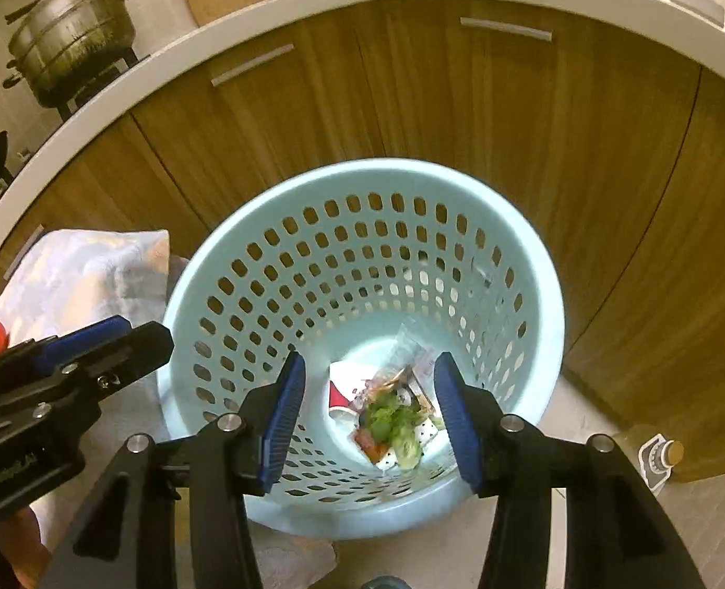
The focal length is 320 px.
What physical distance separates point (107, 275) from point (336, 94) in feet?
1.609

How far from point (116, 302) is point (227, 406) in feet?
0.392

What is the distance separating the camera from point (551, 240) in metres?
0.464

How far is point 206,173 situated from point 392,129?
0.387 meters

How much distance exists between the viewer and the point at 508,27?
10.22 inches

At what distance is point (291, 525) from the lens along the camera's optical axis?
0.119m

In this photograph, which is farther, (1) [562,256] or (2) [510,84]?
(1) [562,256]

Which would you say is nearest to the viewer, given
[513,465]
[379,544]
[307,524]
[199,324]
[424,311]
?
[513,465]

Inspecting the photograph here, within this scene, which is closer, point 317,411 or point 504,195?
point 317,411

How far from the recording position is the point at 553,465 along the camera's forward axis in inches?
2.51

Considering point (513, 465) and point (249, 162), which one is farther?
point (249, 162)

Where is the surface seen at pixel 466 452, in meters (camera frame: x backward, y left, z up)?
(-0.077, -0.028, -0.043)

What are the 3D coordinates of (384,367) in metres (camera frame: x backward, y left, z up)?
(-0.385, -0.027, -0.089)

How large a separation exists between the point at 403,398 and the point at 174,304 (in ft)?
0.838

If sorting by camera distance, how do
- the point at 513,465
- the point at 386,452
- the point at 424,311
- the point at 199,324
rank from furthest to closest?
1. the point at 424,311
2. the point at 386,452
3. the point at 199,324
4. the point at 513,465

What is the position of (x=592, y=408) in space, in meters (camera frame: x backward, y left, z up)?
(-0.611, -0.566, -0.289)

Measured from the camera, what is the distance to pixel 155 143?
1.234 ft

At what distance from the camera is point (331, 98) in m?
0.497

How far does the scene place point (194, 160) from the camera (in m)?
0.436

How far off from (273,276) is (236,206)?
12.08 inches

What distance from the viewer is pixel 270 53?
0.382 m

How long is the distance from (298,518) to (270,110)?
54.1cm

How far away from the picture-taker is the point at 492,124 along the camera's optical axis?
418 millimetres
